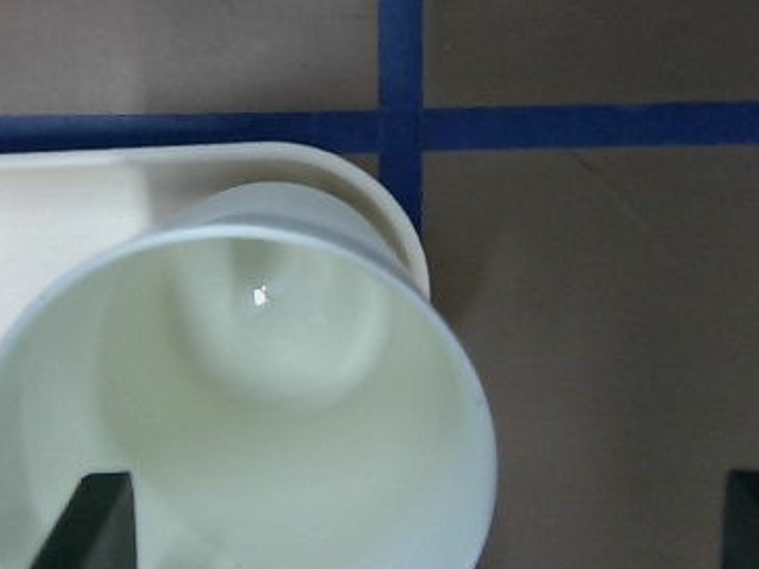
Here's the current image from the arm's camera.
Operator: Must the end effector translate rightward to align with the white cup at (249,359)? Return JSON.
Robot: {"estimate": false}
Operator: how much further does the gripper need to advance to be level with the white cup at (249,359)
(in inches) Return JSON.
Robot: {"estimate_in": 2.6}
